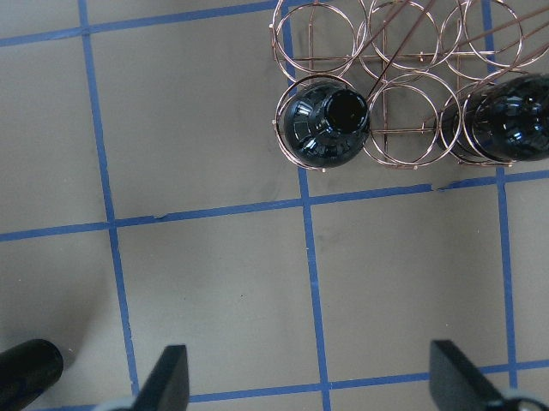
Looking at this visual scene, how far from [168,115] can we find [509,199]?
1.407 ft

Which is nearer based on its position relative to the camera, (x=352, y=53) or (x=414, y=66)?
(x=352, y=53)

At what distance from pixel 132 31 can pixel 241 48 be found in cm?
13.3

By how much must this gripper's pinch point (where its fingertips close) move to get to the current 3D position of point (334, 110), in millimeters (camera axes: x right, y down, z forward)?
(21, -114, 70)

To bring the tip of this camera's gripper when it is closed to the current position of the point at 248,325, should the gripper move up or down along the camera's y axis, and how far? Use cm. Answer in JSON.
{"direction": "down", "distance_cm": 9.6}

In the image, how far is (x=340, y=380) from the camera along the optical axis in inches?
19.93

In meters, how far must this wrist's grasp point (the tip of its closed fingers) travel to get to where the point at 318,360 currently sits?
0.375

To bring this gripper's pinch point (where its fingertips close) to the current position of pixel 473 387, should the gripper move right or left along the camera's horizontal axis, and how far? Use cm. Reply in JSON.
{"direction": "right", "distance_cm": 4.5}

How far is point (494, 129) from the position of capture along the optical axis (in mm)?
335

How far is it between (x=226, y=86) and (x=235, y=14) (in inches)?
3.35

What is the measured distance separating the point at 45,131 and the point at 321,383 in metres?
0.469

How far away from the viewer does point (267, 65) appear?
0.476 m

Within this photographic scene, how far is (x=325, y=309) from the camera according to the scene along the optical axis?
49.9 cm

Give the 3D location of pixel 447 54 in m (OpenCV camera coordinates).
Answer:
(0.191, -0.169, 0.450)

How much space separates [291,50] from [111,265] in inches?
13.73

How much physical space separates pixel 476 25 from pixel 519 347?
0.400 meters

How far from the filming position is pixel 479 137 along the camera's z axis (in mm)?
357

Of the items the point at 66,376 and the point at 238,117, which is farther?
the point at 66,376

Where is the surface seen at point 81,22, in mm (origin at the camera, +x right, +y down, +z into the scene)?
(-239, -219, 478)

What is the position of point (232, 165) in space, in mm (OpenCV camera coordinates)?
(-57, -46, 487)

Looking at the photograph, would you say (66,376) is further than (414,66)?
Yes

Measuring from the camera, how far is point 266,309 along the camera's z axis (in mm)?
501

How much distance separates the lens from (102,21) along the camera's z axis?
0.477 m

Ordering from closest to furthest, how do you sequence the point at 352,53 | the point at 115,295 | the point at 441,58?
the point at 352,53 < the point at 441,58 < the point at 115,295

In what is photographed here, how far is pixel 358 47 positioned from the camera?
473 mm

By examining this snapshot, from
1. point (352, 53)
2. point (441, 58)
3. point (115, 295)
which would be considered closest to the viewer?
point (352, 53)

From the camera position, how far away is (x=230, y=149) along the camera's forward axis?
0.486 metres
